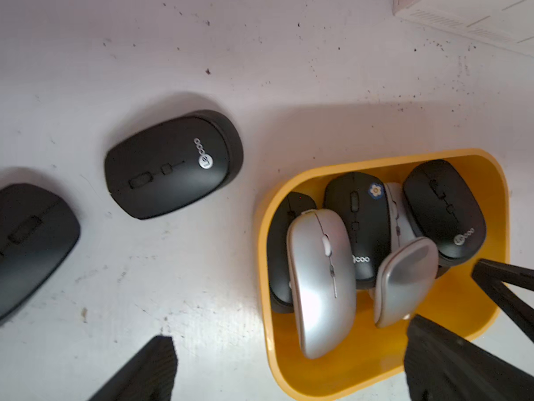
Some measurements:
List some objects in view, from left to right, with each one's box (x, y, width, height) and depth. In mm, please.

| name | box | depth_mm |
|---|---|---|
| black computer mouse | [104, 110, 139, 109] | 206 |
| black computer mouse | [267, 192, 50, 121] | 249 |
| silver computer mouse | [287, 209, 69, 150] | 220 |
| black computer mouse | [323, 172, 68, 117] | 255 |
| silver computer mouse | [373, 237, 65, 91] | 240 |
| silver computer mouse | [384, 183, 33, 69] | 265 |
| black computer mouse | [403, 160, 83, 107] | 263 |

